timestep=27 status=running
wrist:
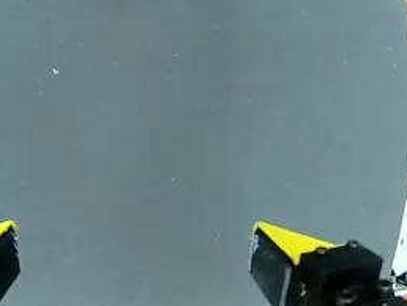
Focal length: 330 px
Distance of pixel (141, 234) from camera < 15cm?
nope

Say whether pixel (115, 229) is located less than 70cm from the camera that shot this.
yep

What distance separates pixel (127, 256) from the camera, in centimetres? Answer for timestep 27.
33.9cm

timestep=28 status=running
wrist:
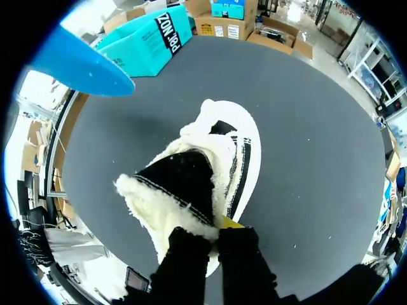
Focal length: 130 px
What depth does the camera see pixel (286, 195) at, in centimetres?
19.5cm

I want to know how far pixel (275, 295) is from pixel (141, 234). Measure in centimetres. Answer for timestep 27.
26.7cm

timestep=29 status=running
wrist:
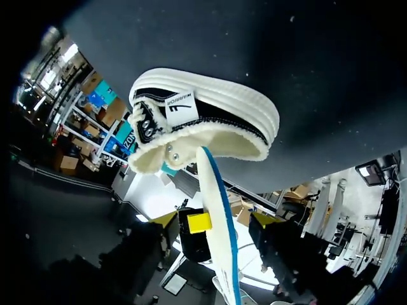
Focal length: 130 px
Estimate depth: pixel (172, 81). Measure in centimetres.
13.5cm

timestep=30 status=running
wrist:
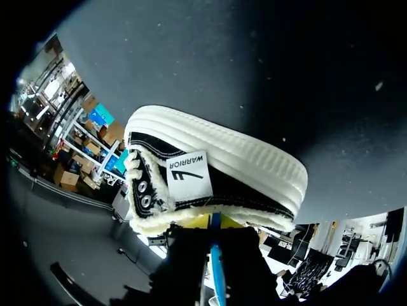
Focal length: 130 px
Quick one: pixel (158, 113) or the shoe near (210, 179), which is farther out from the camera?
pixel (158, 113)

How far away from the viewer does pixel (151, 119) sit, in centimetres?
12.6cm

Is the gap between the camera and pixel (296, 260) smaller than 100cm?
nope

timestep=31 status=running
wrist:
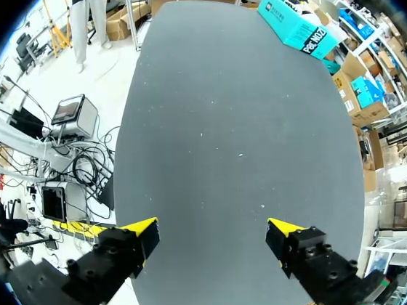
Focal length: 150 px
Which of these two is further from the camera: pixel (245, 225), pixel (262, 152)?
pixel (262, 152)

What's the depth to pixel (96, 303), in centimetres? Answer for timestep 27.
34.1cm

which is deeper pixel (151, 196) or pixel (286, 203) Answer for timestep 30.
pixel (151, 196)

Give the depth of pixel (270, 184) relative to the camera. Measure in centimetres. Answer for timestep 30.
8.3cm

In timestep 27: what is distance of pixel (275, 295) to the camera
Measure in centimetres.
8.8cm

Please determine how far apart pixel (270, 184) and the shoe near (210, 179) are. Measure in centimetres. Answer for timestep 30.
4.2cm

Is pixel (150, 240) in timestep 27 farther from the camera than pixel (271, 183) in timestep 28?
yep

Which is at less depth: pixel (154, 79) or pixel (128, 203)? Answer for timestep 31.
pixel (128, 203)

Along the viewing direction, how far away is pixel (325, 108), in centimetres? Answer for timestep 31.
33.4cm

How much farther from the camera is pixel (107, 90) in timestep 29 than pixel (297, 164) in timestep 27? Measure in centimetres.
55.5cm

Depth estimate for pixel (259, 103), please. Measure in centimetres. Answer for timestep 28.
22.9cm

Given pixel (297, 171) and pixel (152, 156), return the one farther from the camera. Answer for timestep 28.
pixel (152, 156)

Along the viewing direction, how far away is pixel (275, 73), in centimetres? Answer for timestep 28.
24.0cm

